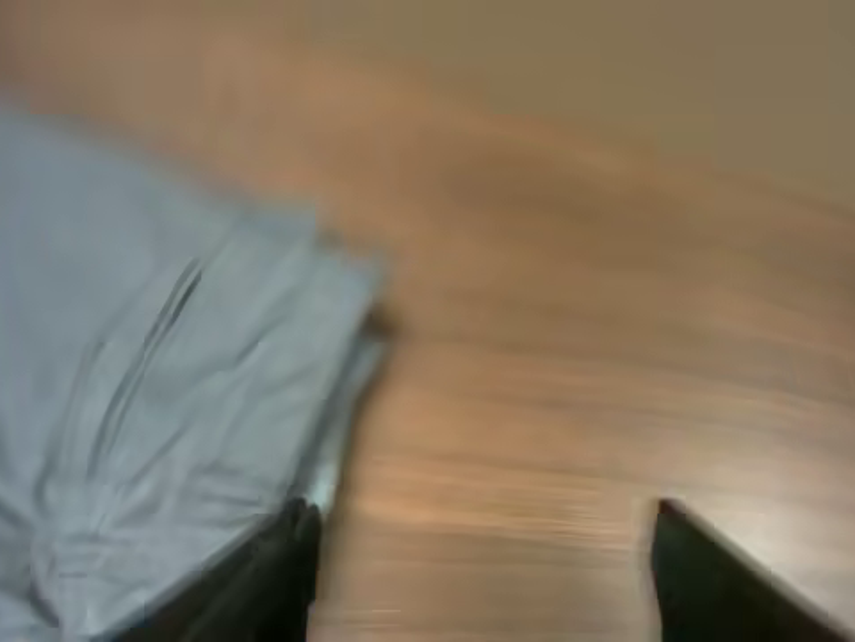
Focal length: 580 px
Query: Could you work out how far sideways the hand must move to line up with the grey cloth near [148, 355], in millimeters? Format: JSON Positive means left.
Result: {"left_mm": 187}
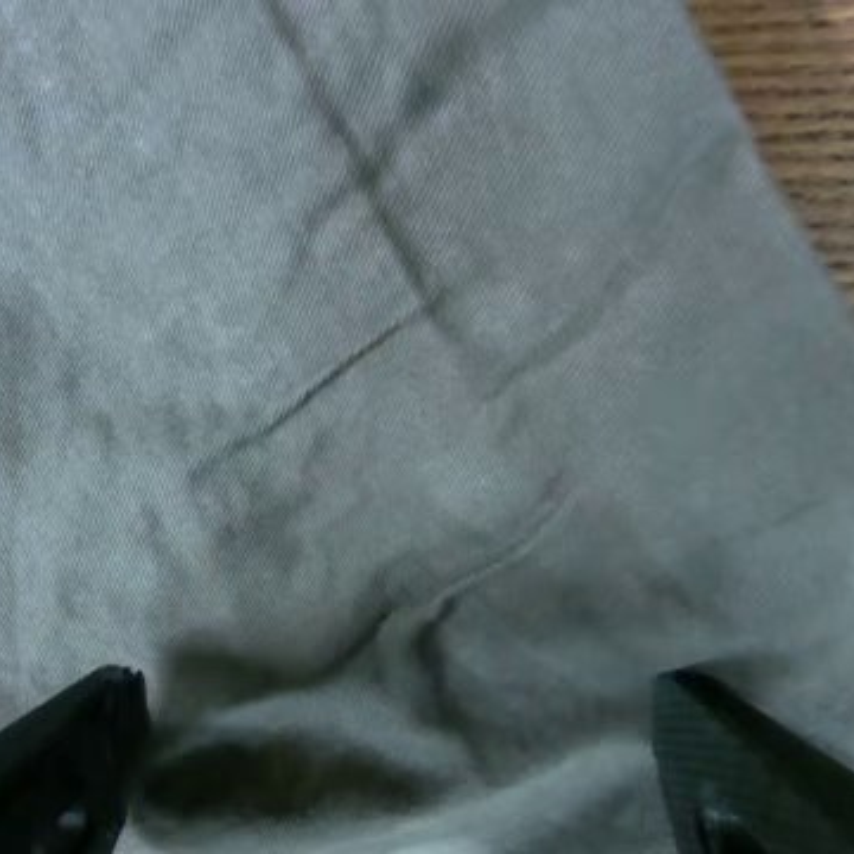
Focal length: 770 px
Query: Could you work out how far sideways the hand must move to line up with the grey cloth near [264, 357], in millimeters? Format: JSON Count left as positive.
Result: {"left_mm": 18}
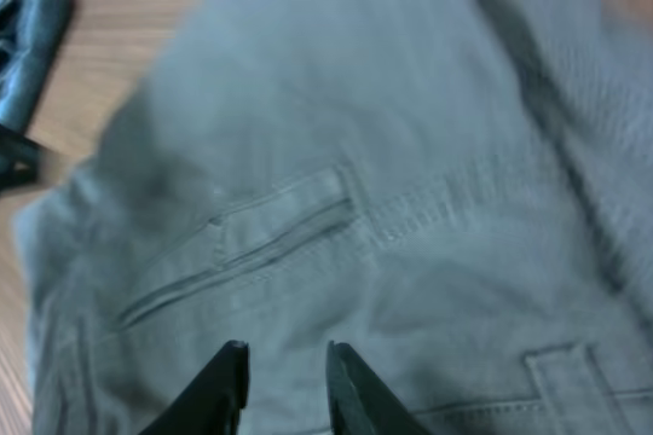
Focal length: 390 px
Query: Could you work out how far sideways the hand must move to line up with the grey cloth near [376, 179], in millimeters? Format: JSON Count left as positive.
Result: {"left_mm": -35}
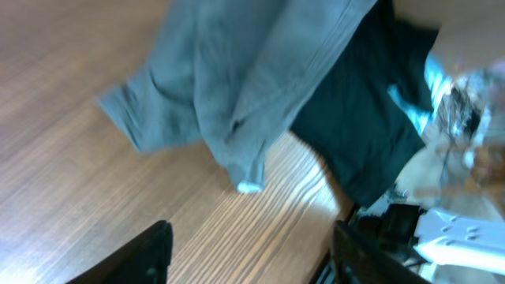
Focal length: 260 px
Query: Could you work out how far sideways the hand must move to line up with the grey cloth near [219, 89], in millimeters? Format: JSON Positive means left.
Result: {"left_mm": 57}
